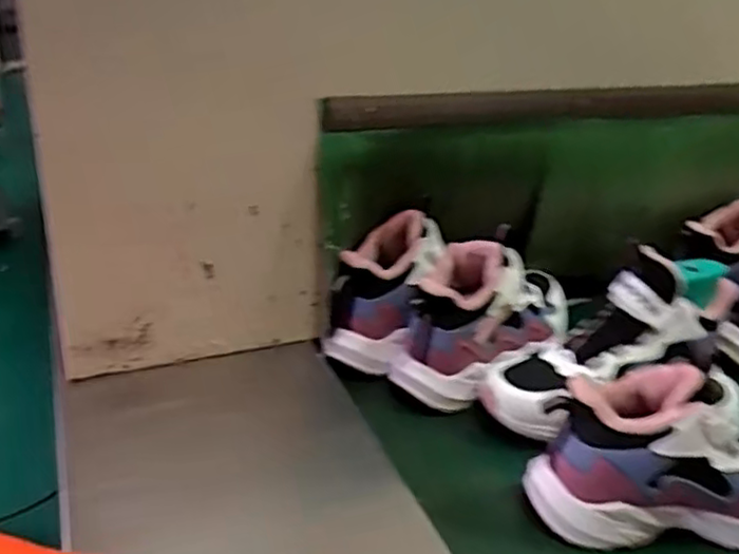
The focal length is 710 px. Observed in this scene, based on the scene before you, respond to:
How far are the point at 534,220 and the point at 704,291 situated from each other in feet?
0.619

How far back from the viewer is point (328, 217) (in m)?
0.647

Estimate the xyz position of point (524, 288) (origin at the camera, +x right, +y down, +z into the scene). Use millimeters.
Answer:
(148, 11, 685)

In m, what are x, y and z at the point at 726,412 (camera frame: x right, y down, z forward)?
(0.245, 0.092, 0.496)

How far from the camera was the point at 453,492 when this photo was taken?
57.3 centimetres

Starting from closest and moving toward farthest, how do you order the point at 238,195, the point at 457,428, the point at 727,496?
the point at 727,496 → the point at 238,195 → the point at 457,428

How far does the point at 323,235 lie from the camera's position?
641 mm

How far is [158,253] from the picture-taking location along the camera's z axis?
609 mm

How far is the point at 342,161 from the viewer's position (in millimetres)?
634

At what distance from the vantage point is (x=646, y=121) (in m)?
0.742

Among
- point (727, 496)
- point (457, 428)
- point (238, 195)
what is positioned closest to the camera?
point (727, 496)

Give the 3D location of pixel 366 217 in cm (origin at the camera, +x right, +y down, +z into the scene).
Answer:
(-0.3, -5.7, 68.5)

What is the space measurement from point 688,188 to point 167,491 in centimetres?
63.4

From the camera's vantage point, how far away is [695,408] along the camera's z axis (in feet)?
1.615

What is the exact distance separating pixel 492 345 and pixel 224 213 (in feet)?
0.897

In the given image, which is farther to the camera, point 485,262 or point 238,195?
point 485,262

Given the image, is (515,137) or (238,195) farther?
(515,137)

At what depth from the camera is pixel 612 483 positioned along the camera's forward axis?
51.8 cm

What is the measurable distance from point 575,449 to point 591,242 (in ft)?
1.173

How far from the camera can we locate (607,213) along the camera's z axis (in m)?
0.787

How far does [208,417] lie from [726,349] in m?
0.514

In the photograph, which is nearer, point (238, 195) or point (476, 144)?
point (238, 195)

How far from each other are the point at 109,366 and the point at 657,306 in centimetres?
48.2
